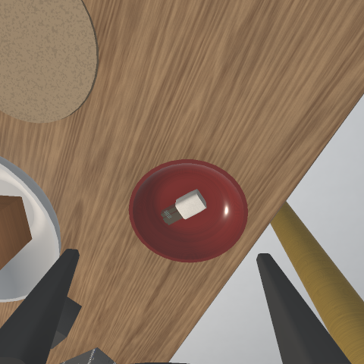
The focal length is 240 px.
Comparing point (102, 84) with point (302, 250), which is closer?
point (102, 84)

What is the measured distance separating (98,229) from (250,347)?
1920mm

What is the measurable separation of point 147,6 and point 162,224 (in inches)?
6.12

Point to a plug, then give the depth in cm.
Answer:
[184, 207], 18.0 cm

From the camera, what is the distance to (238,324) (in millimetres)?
1590

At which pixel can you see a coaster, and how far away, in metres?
(27,54), 0.155 metres

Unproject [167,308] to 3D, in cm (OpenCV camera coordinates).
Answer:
(-1.6, 13.4, 24.9)

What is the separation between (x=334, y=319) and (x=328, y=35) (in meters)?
0.519

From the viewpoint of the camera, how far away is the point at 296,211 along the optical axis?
4.061 feet

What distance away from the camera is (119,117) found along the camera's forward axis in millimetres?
173

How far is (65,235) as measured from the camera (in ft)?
0.713

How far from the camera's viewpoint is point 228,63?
0.512 ft

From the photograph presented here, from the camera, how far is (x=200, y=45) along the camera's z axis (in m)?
0.153

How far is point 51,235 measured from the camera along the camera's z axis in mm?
202

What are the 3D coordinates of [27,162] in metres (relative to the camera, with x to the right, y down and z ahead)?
(-0.128, -0.016, 0.190)

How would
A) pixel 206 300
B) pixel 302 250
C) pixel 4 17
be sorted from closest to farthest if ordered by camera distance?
1. pixel 4 17
2. pixel 206 300
3. pixel 302 250

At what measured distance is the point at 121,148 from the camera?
0.182 meters

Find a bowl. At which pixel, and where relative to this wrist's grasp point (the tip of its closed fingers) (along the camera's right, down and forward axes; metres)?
[195,230], offset (0.019, 0.003, 0.075)

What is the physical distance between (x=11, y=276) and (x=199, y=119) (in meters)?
0.217
